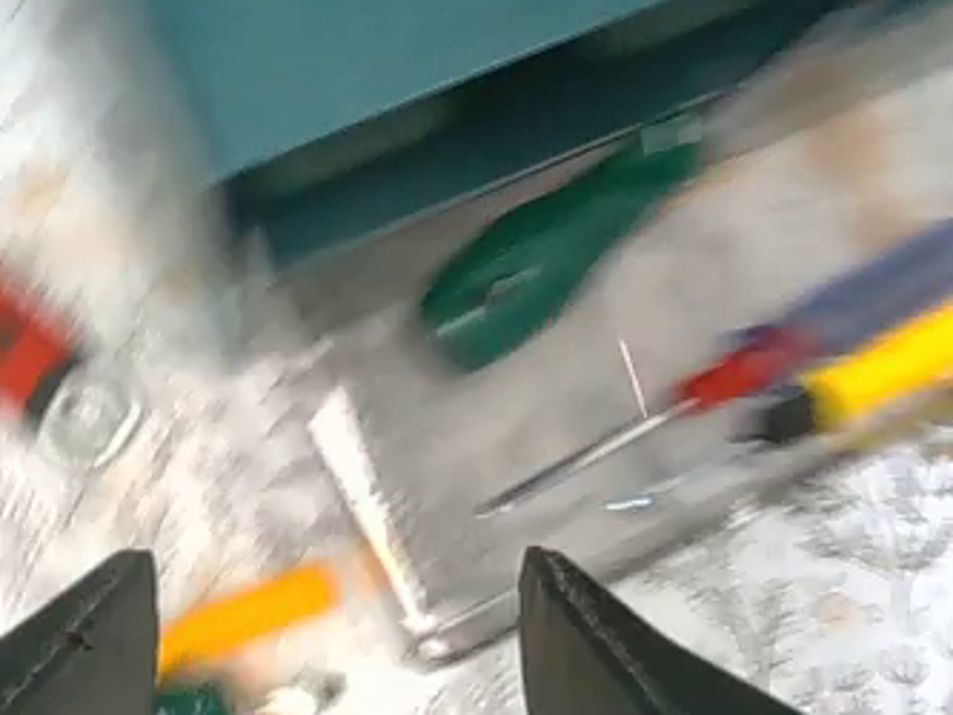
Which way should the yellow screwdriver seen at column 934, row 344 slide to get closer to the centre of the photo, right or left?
left

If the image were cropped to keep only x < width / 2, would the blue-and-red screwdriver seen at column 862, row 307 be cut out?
yes

